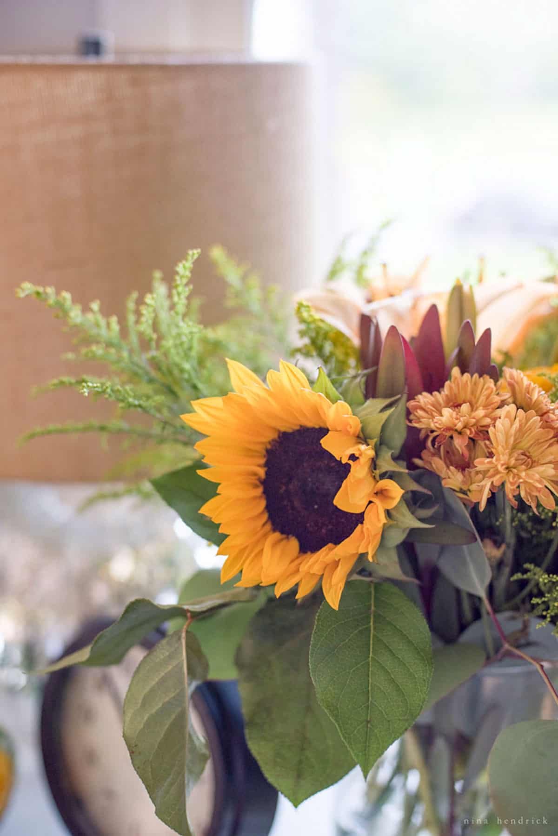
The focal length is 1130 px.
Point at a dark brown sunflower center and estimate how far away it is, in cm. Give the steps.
Position in the image: (306, 490)
Endpoints: (288, 432), (322, 547)
Size in the image = √((322 − 288)² + (547 − 432)²) = 120 px
Physical size ≈ 5.9 cm
Distance from the camera = focal length × physical size ÷ size in the image = 1130 × 5.9 ÷ 120 = 55.6 cm
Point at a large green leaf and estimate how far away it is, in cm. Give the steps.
Position in the image: (142, 627)
Endpoints: (37, 672), (253, 590)
Size in the image = √((253 − 37)² + (672 − 590)²) = 231 px
Physical size ≈ 12.2 cm
Distance from the camera = focal length × physical size ÷ size in the image = 1130 × 12.2 ÷ 231 = 59.7 cm
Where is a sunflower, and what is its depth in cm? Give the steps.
Position in the image: (290, 482)
Endpoints: (232, 360), (337, 606)
Size in the image = √((337 − 232)² + (606 − 360)²) = 267 px
Physical size ≈ 13.0 cm
Distance from the camera = focal length × physical size ÷ size in the image = 1130 × 13.0 ÷ 267 = 55.0 cm
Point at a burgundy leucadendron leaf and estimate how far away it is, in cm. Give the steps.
Position in the image: (430, 351)
Endpoints: (430, 306), (433, 391)
Size in the image = √((433 − 430)² + (391 − 306)²) = 85 px
Physical size ≈ 4.5 cm
Distance from the camera = focal length × physical size ÷ size in the image = 1130 × 4.5 ÷ 85 = 59.8 cm
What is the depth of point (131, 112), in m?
0.78
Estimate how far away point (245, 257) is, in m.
0.86
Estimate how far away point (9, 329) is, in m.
0.82
